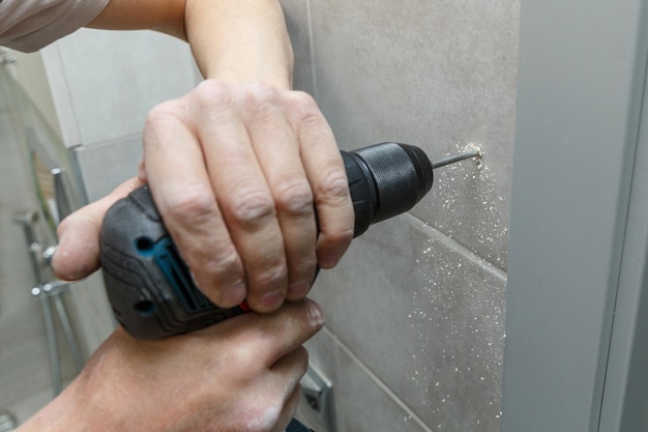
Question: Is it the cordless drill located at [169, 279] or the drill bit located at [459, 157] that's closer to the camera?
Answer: the cordless drill

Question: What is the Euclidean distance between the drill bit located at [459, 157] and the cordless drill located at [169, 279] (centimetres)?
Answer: around 20.6 centimetres

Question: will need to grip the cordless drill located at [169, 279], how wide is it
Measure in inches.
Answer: around 3.3 inches

